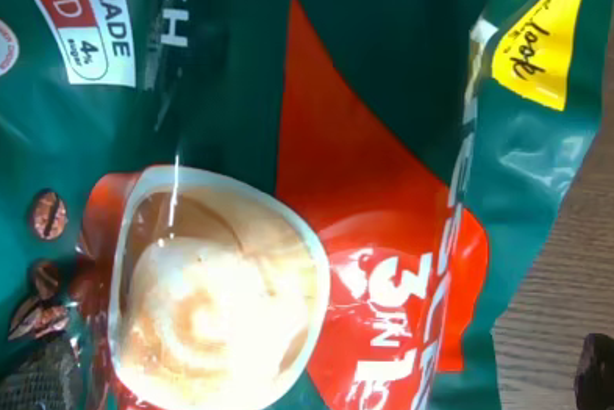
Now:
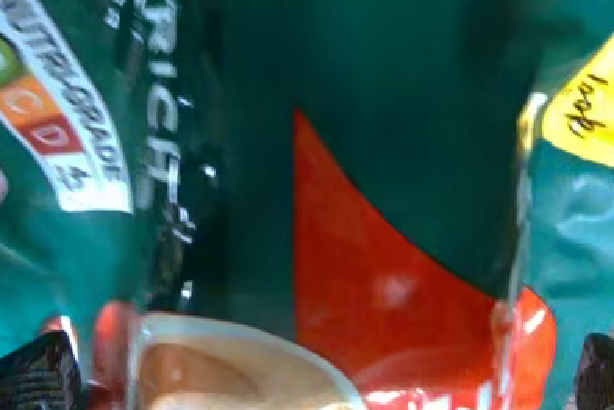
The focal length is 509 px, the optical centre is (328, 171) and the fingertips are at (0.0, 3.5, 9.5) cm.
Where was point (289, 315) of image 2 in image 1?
[271, 178]
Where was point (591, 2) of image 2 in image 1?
out of view
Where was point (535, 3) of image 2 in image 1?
out of view
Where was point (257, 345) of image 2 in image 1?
[242, 196]
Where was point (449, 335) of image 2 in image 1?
[401, 205]
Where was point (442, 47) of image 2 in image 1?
out of view
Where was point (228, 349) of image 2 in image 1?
[217, 199]
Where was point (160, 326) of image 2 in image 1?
[158, 176]
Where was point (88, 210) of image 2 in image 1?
[92, 84]
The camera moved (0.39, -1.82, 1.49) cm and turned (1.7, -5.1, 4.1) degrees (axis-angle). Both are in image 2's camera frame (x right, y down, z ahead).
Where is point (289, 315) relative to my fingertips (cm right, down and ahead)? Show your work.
Same point in image 1: (271, 178)
Lens distortion: small
With the camera's turn undone = (271, 178) rotated by (-1.7, 5.1, -4.1) degrees = (318, 195)
Disparity in y = 195 − 315 = -120 px
Pixels from centre = 195 − 171 = 24 px
Depth = (focal length × move down − pixels from centre × move ahead) / disparity = (509 × (-1.82) − 24 × 1.49) / (-120) = (-926.38 − 35.76) / (-120) = -962.14 / (-120) = 8.0 cm
Right of the camera = (x − centre x) × depth / focal length = (289 − 328) × 8.0 / 509 = -0.6 cm
Down from the camera = (y − centre y) × depth / focal length = (315 − 171) × 8.0 / 509 = 2.3 cm
From the fingertips = (right, down, depth) − fingertips = (-0.6, 2.3, 8.0) − (0.0, 3.5, 9.5) = (-0.6, -1.2, -1.5) cm
Would the fingertips close on that exact spot? maybe
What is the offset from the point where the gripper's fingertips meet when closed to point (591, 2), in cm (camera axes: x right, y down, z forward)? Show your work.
Same point in image 1: out of view, so can't triangulate
Depth ≈ 8.7 cm
Right of the camera = (x − centre x) × depth / focal length = (591 − 328) × 8.7 / 509 = 4.5 cm
Down from the camera = (y − centre y) × depth / focal length = (2 − 171) × 8.7 / 509 = -2.9 cm
From the fingertips = (right, down, depth) − fingertips = (4.5, -2.9, 8.7) − (0.0, 3.5, 9.5) = (4.5, -6.4, -0.8) cm
Would the fingertips close on that exact spot? no
